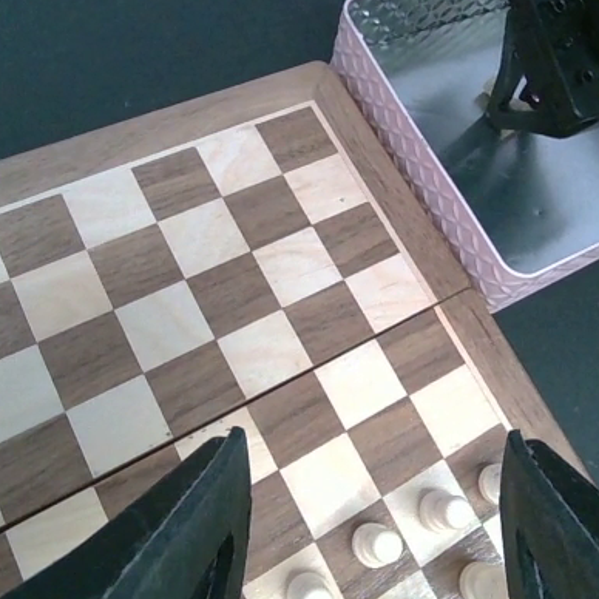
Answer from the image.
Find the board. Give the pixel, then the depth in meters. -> (111, 306), 0.245 m
